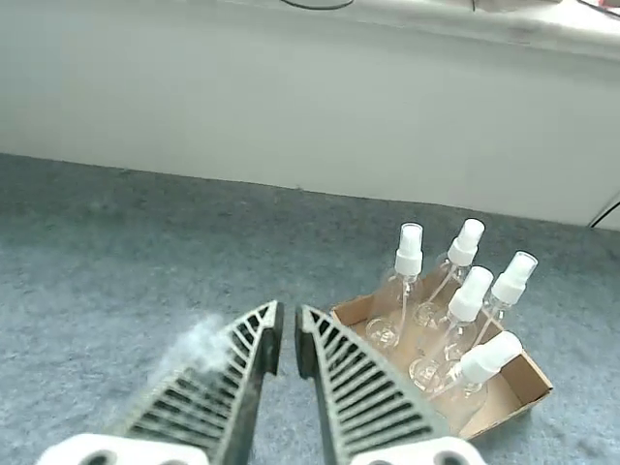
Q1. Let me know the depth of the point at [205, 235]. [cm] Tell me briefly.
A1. Approximately 52.4 centimetres.

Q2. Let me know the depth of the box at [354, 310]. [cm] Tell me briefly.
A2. Approximately 44.3 centimetres.

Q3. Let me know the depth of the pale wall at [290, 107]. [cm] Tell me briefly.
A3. Approximately 52.1 centimetres.

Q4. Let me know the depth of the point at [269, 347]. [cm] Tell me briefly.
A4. Approximately 11.3 centimetres.

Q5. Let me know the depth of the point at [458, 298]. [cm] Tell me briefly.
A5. Approximately 34.3 centimetres.

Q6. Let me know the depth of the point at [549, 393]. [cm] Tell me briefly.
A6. Approximately 42.4 centimetres.

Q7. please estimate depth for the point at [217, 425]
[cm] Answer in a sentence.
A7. The point at [217, 425] sits about 8.4 centimetres away.

